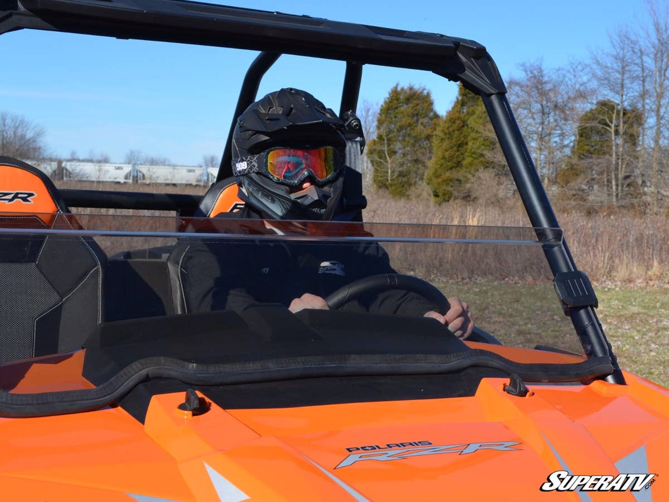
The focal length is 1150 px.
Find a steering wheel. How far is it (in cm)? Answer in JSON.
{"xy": [406, 285], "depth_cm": 219.4}
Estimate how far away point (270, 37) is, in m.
2.261
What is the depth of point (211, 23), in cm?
220.6
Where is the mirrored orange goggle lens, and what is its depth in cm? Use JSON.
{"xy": [301, 163], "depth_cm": 271.8}
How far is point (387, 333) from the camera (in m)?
2.054
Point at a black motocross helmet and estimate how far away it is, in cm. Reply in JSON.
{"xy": [287, 131], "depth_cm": 272.8}
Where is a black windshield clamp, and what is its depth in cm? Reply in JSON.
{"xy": [575, 290], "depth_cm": 220.8}
